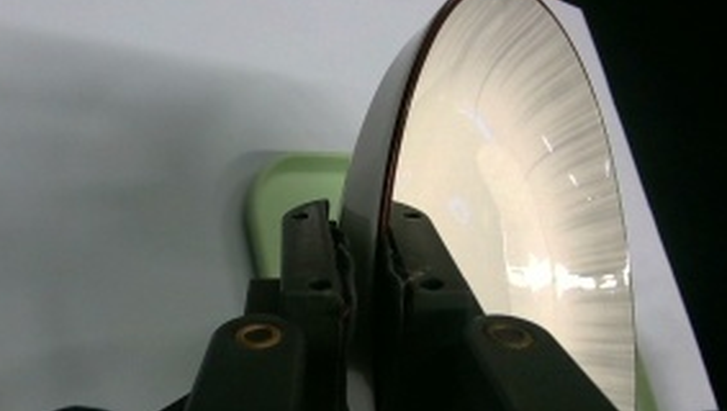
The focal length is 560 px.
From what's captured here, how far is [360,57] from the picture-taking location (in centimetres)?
37.1

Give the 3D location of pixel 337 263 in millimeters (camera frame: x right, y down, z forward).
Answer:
(-5, 10, 96)

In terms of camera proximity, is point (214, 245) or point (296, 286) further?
point (214, 245)

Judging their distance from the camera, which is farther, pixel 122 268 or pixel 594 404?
pixel 122 268

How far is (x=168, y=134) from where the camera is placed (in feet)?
0.81

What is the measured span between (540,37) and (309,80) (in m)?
0.16

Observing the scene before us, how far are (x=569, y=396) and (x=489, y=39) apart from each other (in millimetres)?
134

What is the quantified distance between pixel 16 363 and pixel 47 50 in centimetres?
12.5

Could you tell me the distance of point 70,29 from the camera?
226 mm

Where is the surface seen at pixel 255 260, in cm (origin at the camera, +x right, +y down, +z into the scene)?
(-5.1, 2.6, 25.9)

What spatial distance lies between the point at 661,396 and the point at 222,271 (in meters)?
0.48

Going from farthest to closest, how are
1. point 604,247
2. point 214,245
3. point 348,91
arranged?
point 348,91 > point 214,245 > point 604,247

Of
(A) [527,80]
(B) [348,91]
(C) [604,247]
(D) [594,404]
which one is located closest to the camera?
(D) [594,404]

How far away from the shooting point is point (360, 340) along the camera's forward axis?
0.297 ft

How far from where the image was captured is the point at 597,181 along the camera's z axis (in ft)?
0.73

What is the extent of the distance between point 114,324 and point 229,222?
0.241ft

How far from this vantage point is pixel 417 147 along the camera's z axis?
6.83 inches

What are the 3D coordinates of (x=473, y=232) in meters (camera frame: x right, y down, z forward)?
(0.038, 0.010, 0.201)

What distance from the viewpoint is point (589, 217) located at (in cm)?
22.4

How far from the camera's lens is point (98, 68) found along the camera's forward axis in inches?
9.09

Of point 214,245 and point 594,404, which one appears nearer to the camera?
point 594,404

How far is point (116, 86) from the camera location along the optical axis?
23.4 centimetres

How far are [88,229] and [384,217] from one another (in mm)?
157
